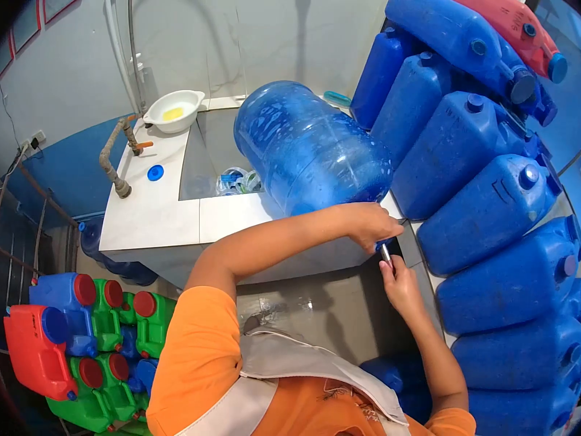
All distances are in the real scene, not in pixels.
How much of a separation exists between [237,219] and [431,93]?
58.9cm

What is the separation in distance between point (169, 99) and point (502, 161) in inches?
38.89

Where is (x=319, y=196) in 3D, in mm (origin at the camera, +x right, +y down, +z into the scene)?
(49, -37, 381)

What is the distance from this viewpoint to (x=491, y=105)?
28.7 centimetres

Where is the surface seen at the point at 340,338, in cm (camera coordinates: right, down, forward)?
(29.8, 74.2, 120.8)

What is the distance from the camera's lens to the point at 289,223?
12.76 inches

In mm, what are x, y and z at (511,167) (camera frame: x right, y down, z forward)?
(428, -100, 264)

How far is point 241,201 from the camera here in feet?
1.891

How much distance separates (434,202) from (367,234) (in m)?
0.286

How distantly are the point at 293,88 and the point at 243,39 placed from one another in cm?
39.5

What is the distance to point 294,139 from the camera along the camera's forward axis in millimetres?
389

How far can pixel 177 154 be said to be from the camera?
2.095 ft

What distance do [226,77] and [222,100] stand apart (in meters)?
0.099

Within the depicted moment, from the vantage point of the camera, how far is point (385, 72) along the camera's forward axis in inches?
21.41

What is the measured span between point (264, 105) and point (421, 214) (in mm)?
497

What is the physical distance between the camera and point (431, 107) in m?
0.415

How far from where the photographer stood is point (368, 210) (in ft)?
1.171

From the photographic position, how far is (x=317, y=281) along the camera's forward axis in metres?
1.430

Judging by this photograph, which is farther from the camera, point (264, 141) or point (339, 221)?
point (264, 141)
